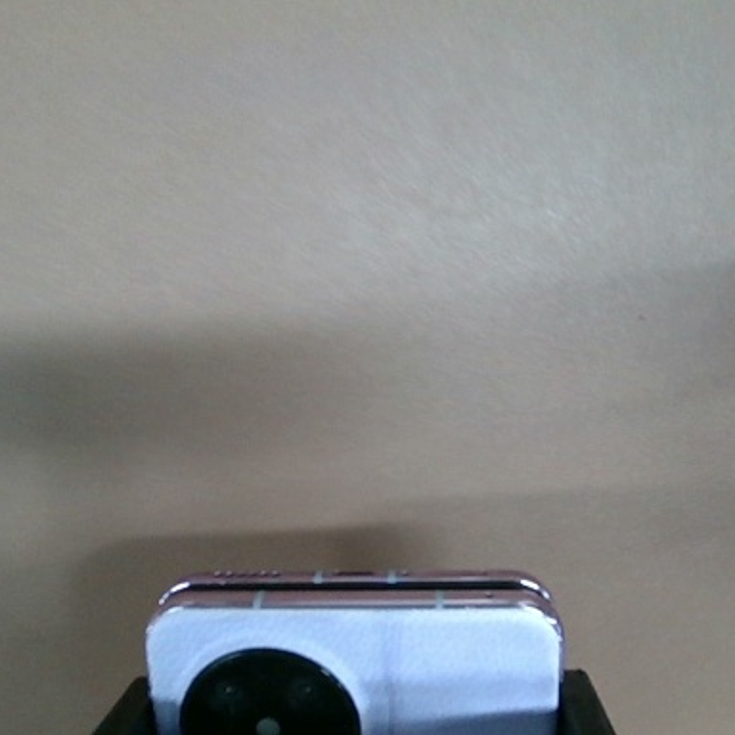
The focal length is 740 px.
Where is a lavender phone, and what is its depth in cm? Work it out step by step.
Position in the image: (353, 730)
Opposite edges: (159, 727), (554, 727)
Span in pixels = 554 − 159 = 395 px
Real span ≈ 6.9 cm
Depth = focal length × real span ÷ span in pixels = 740 × 6.9 ÷ 395 = 12.9 cm
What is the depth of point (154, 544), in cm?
18.9
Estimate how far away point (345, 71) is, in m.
0.175
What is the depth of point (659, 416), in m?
0.202
